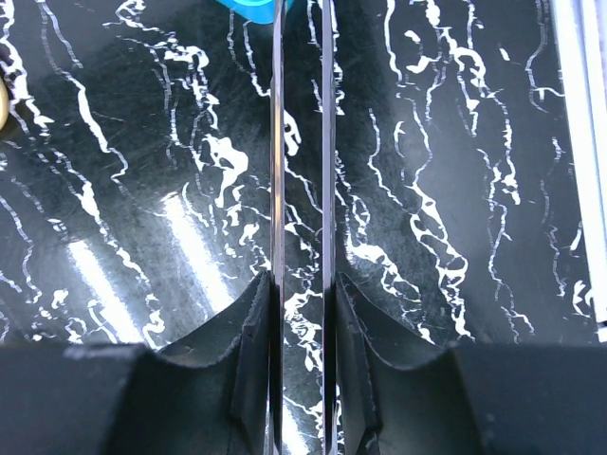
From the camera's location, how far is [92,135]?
292 millimetres

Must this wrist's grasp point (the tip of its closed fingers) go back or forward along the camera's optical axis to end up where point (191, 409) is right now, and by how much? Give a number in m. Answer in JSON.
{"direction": "back", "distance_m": 0.098}

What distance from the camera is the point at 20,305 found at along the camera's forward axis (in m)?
0.342

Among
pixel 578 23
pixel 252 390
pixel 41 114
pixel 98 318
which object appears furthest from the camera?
pixel 98 318

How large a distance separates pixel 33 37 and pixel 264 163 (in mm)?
191

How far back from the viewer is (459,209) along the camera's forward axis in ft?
1.010

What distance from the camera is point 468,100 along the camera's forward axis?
28.1 cm

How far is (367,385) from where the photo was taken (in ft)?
0.199

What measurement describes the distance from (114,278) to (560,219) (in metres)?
0.391

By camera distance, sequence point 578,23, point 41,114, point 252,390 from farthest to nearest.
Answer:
point 41,114, point 578,23, point 252,390

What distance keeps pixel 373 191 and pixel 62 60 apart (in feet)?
0.845

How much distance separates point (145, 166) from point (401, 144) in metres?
0.206

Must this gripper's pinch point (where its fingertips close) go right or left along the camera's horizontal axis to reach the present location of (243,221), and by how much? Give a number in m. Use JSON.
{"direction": "left", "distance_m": 0.052}

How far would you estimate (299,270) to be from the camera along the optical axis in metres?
0.328

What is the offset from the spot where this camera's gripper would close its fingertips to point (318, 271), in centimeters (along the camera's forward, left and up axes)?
(17.8, -1.1, -1.6)

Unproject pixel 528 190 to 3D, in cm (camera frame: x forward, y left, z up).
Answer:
(30.2, -18.2, 3.4)

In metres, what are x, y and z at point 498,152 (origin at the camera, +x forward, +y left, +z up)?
(0.293, -0.152, 0.063)

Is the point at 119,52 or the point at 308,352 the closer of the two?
the point at 119,52

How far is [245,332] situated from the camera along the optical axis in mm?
87

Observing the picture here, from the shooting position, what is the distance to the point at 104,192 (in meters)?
0.307

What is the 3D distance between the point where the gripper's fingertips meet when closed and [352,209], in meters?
0.169

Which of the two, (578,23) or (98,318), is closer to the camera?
(578,23)

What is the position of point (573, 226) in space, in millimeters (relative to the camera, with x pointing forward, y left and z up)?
(311, -225, 5)

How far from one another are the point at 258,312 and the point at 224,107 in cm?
22.3

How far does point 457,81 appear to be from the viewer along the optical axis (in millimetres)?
277

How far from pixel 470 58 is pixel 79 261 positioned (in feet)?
1.189

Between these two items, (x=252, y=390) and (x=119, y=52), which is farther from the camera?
(x=119, y=52)
